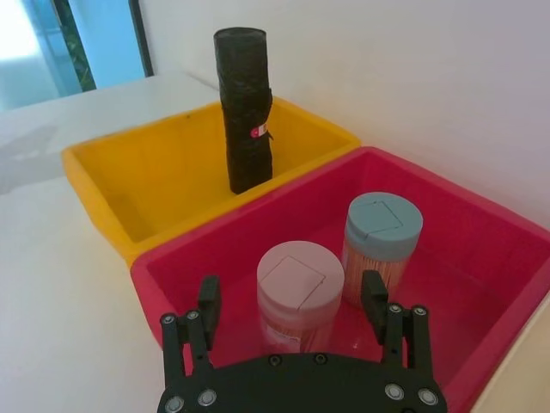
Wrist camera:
What distance is there between the pink-lidded jar at column 300, row 292 and the blue-lidded jar at column 382, row 238? No need to be exact. -> 7 cm
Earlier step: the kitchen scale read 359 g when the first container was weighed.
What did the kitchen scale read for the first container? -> The kitchen scale read 359 g.
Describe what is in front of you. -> Two open bins, one yellow and one pinkish-red, sit side by side on a white surface next to a pale wall. A black roll stands upright in the yellow bin, and two lidded containers stand in the other one. My dark gripper fingers are visible at the bottom of the view.
Could you estimate how much farther the point at column 241, row 203 is from the camera than the blue-lidded jar at column 382, row 238? No need to be exact. -> 5 cm
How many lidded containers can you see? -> There are two lidded containers.
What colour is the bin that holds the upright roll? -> Yellow
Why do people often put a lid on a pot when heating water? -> A lid keeps the heat in, so the water boils sooner.
